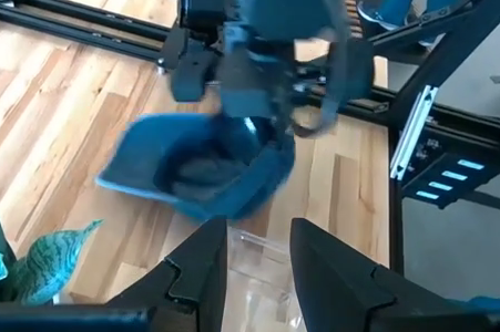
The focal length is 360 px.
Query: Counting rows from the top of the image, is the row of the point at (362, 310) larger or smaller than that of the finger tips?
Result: Larger
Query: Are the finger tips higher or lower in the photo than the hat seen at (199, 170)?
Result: Lower
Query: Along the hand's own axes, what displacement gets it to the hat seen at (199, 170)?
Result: Left by 6.0 centimetres, down by 11.1 centimetres, forward by 37.2 centimetres
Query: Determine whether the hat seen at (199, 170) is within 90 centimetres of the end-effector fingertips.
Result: Yep
